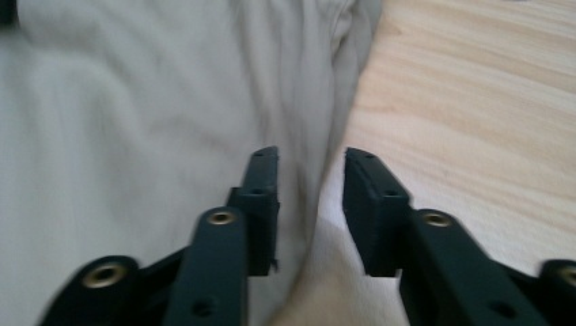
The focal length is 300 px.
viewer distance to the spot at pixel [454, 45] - 7.0 inches
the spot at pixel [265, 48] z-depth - 6.7 inches
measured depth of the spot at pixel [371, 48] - 7.2 inches
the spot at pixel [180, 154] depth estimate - 5.3 inches
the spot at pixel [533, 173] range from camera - 5.3 inches
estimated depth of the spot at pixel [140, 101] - 6.3 inches
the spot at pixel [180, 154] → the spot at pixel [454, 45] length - 6.7 inches
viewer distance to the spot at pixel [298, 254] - 4.3 inches
